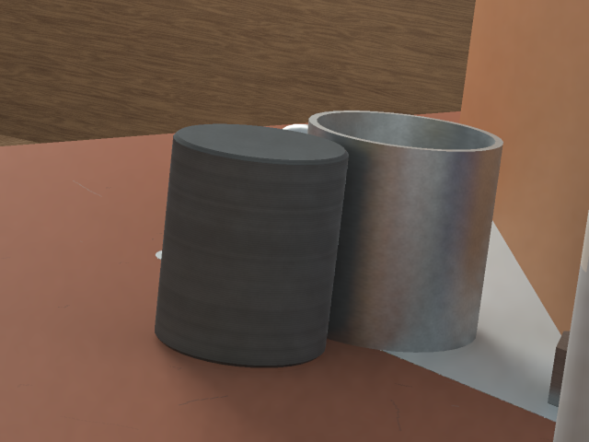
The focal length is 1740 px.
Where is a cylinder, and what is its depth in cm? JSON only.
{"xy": [249, 245], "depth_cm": 59.3}
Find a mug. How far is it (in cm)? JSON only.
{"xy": [409, 228], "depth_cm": 63.1}
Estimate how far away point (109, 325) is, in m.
0.63
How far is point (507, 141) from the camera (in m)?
0.86
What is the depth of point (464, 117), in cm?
101.2
